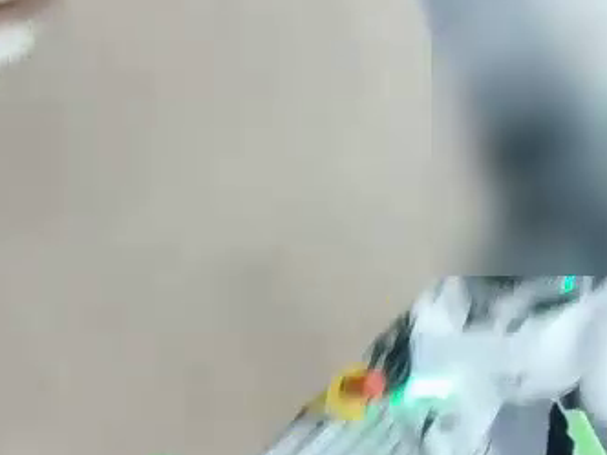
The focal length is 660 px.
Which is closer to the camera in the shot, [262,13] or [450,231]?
[262,13]

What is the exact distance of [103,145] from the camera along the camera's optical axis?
52.7cm

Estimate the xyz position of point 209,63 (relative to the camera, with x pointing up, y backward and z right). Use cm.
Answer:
(16.2, -63.5, -9.2)

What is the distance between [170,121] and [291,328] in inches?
9.06

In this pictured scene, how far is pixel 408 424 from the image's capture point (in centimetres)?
95.9

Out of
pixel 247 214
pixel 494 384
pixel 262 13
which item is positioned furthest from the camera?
pixel 494 384

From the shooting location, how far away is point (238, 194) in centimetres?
62.9

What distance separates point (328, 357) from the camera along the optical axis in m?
0.677

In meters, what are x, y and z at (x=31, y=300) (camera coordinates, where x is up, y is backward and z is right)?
(-0.050, -0.454, -0.198)

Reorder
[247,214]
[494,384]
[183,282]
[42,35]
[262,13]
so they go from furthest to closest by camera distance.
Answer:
[494,384], [262,13], [247,214], [183,282], [42,35]

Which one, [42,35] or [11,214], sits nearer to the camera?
[11,214]

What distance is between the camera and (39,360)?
448mm

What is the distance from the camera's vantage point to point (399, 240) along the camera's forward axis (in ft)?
2.684

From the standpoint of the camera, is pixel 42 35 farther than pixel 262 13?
No

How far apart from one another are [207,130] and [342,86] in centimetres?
23.6

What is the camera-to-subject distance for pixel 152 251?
1.786 feet

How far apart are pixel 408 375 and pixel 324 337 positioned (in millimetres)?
309

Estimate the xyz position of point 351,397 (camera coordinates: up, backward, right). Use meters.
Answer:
(-0.206, -0.787, 0.058)

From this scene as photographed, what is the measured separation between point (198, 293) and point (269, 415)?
135 millimetres

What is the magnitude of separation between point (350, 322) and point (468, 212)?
34.5 cm

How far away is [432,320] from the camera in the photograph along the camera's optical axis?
1.037 meters

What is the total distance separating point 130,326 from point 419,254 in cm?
43.9

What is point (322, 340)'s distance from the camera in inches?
26.62
